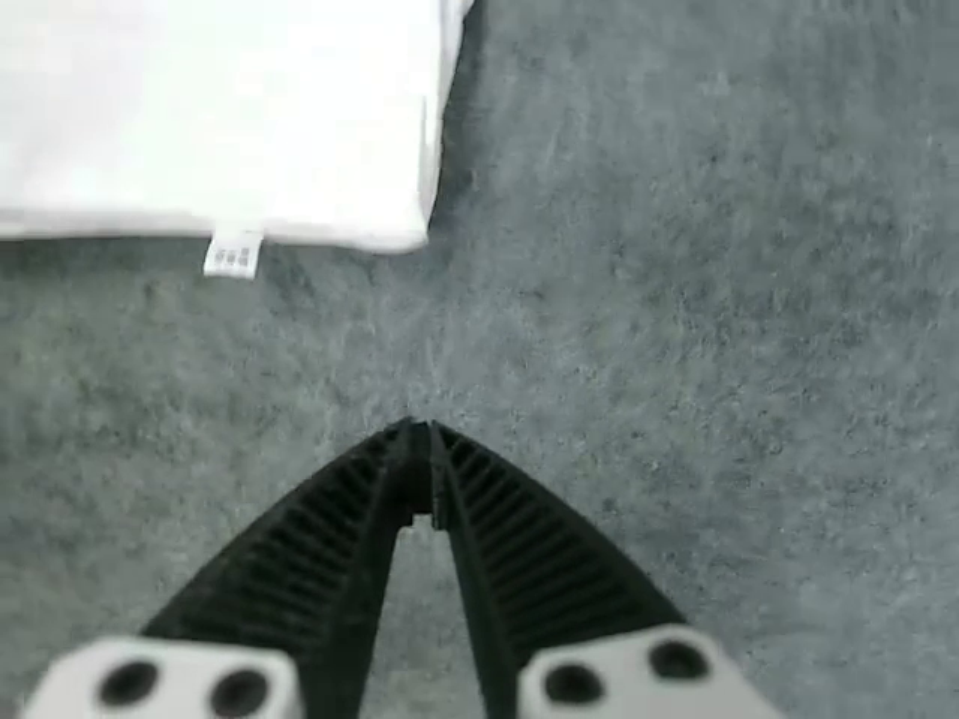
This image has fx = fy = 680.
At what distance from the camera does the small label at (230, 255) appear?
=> It's 21.4 cm away.
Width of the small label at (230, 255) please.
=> 1.6 cm wide.
